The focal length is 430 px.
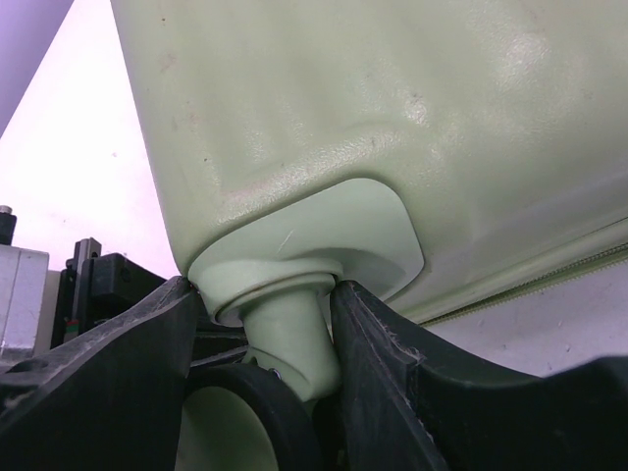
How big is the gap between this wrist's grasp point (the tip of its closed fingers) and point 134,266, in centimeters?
8.2

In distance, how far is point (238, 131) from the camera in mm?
127

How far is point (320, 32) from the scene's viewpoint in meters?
0.13

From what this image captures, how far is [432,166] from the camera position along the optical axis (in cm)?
11.5

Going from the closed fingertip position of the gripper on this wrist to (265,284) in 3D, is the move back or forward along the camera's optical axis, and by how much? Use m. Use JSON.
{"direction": "back", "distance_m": 0.029}

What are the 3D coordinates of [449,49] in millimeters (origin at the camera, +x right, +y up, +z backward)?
(37, 51, -119)

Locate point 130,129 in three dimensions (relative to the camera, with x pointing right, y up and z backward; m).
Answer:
(-0.209, 0.122, -0.466)

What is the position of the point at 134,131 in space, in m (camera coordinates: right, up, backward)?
(-0.203, 0.117, -0.462)

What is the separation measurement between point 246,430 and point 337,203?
0.06m

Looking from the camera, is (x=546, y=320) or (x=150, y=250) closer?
(x=546, y=320)

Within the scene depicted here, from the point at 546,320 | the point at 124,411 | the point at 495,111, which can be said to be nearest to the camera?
the point at 124,411

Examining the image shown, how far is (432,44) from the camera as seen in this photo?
12.1cm

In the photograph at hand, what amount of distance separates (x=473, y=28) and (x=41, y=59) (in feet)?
2.33

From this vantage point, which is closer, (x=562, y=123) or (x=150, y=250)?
(x=562, y=123)

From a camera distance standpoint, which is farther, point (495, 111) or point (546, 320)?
point (546, 320)

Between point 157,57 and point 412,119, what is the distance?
0.09 meters

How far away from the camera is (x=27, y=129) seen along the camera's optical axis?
0.53 m

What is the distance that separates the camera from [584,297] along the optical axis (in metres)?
0.29

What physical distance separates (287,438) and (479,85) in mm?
103

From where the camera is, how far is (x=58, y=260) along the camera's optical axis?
17.62 inches

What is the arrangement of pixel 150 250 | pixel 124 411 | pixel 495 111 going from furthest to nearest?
1. pixel 150 250
2. pixel 495 111
3. pixel 124 411

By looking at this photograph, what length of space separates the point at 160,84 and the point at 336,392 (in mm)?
113

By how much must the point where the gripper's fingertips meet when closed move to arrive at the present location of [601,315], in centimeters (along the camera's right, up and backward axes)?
(20.1, -3.3, -14.2)

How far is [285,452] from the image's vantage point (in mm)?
101

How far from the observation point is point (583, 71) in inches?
4.55

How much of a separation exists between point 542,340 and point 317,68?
0.836 ft

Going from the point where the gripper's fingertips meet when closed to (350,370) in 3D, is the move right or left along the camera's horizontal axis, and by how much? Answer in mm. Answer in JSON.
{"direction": "right", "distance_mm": 28}
